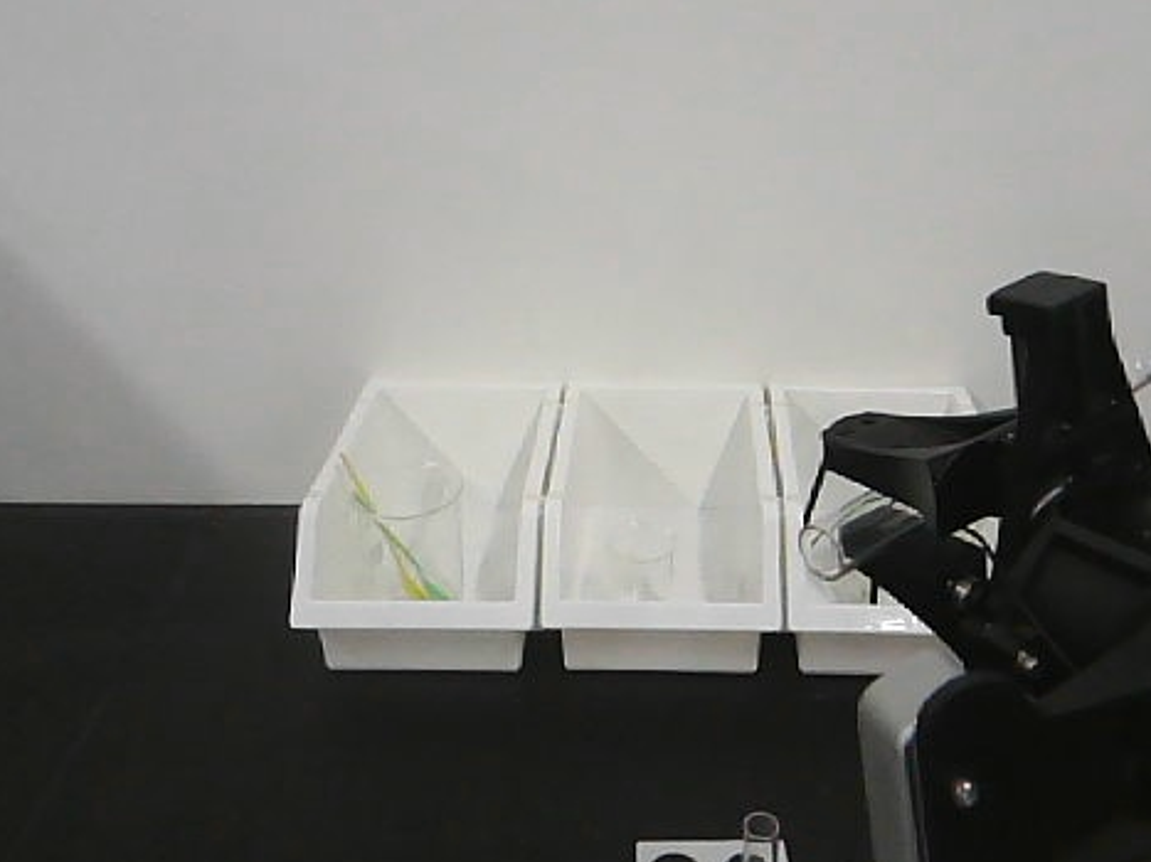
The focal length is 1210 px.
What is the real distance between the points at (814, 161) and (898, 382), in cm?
18.8
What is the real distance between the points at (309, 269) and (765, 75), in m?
0.370
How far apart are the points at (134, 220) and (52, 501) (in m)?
0.264
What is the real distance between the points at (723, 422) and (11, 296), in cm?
56.1
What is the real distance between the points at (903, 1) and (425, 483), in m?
0.512
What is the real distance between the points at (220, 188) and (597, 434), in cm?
33.9
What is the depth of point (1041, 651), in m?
0.280
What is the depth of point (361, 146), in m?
0.880
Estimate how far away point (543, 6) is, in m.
0.839
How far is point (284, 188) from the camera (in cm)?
89.8
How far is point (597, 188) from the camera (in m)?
0.895
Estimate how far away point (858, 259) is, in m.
0.910
